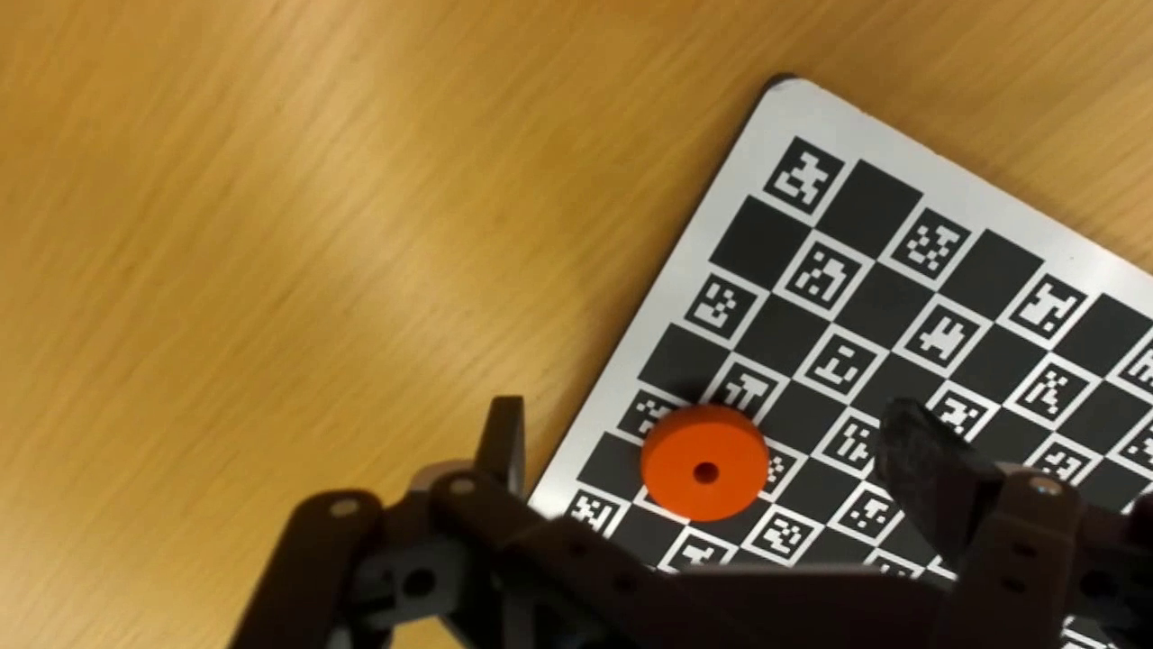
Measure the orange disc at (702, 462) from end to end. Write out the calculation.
Physical size ≈ 3.7 cm
Endpoints: (640, 462), (768, 462)
Apparent size = 768 - 640 = 128 px
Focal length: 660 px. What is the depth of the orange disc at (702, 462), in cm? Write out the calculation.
Distance from the camera = focal length * physical size / apparent size = 660 * 3.7 / 128 = 19.1 cm
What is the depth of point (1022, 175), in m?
0.17
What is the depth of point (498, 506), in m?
0.11
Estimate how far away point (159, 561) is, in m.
0.25
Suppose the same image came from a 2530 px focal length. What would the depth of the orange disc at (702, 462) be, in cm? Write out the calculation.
Distance from the camera = focal length * physical size / apparent size = 2530 * 3.7 / 128 = 73.1 cm
